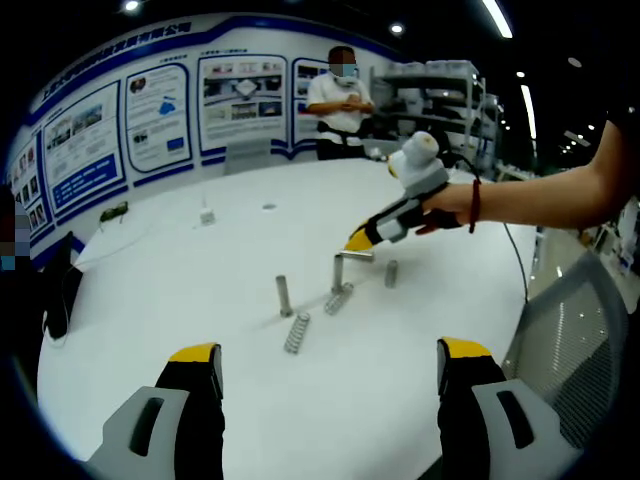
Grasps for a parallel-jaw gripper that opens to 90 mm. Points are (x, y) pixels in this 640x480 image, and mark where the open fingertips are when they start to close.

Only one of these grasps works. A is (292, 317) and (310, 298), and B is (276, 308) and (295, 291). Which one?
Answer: B

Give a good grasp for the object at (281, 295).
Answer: [[270, 314], [294, 283]]

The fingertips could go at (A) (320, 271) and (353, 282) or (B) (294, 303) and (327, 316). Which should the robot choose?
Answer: A

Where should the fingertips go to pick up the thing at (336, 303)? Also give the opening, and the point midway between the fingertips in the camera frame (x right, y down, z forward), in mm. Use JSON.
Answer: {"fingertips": [[328, 288], [351, 267]], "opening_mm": 54, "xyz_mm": [20, 42, 273]}

